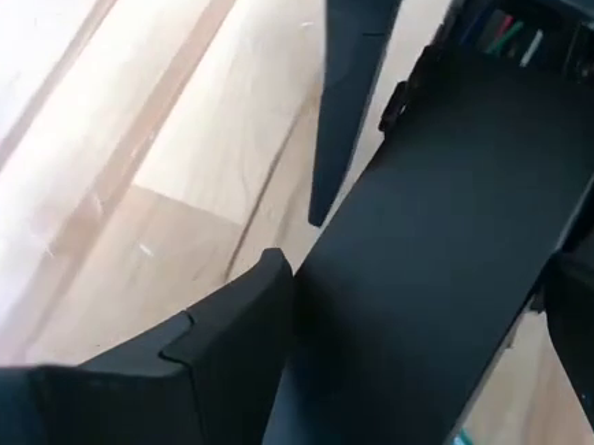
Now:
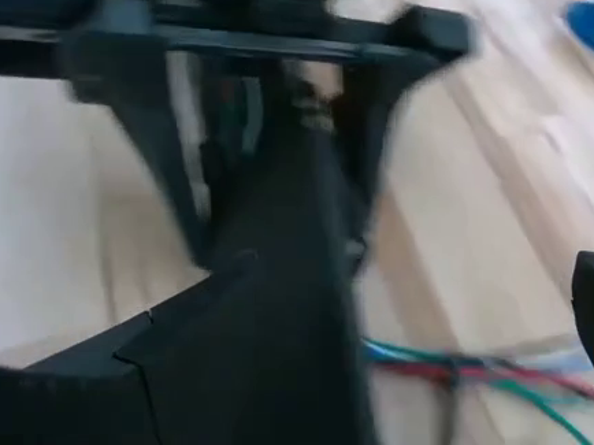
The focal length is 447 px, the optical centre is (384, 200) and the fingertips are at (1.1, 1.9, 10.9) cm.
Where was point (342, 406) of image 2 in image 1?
out of view
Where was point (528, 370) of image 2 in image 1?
out of view
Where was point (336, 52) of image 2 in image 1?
out of view
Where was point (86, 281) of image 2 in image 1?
[250, 170]
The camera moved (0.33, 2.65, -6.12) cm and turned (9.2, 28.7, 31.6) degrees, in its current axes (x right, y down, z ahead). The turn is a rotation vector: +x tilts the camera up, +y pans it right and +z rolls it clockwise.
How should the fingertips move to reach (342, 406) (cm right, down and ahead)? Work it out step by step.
Same point in image 1: out of view, so can't triangulate
Depth ≈ 13.4 cm
Right of the camera = (x - centre x) * depth / focal length = (342 - 384) * 13.4 / 447 = -1.3 cm
Down from the camera = (y - centre y) * depth / focal length = (406 - 200) * 13.4 / 447 = 6.2 cm
Offset = (right, down, depth) - fingertips = (-1.3, 6.2, 13.4) - (1.1, 1.9, 10.9) = (-2.4, 4.3, 2.5) cm
Between the fingers? no
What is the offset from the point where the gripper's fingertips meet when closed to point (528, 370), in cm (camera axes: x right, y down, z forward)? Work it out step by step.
Same point in image 1: out of view, so can't triangulate
Depth ≈ 21.1 cm
Right of the camera = (x - centre x) * depth / focal length = (528 - 384) * 21.1 / 447 = 6.8 cm
Down from the camera = (y - centre y) * depth / focal length = (370 - 200) * 21.1 / 447 = 8.0 cm
Offset = (right, down, depth) - fingertips = (6.8, 8.0, 21.1) - (1.1, 1.9, 10.9) = (5.7, 6.1, 10.2) cm
Between the fingers? no
